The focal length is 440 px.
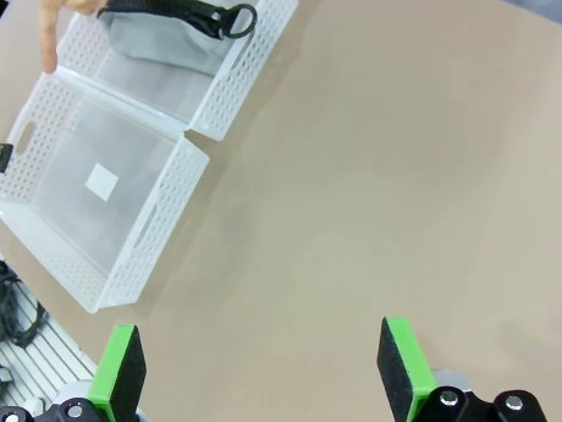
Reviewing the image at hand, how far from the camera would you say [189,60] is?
0.519 m

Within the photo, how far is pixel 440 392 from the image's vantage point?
9.7cm

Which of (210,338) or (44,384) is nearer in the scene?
(210,338)

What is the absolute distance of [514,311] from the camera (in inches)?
13.79

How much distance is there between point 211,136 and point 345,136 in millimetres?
144

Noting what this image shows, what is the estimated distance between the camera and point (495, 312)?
0.357 metres

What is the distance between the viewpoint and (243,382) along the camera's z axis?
17.01 inches

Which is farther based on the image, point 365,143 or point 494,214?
point 365,143

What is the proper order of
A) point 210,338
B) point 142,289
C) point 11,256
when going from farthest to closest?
point 11,256 → point 142,289 → point 210,338

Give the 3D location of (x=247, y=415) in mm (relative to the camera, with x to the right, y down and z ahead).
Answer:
(-32, 210, 424)

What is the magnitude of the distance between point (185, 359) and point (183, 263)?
0.348ft

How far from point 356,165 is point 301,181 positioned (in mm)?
58

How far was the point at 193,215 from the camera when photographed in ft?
1.604

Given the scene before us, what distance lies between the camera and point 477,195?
0.381m

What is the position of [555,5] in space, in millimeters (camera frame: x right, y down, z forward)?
(949, -691, 1200)

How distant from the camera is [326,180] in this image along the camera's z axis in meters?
0.438

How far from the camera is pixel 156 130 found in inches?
20.32

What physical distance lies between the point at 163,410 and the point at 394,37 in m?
0.483

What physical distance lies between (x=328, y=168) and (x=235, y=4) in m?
0.256

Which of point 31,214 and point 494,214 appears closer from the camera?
point 494,214

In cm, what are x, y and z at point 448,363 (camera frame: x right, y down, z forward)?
(15.2, 13.6, 36.4)

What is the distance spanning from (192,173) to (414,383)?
15.77 inches

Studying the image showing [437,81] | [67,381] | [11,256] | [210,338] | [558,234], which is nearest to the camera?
[558,234]
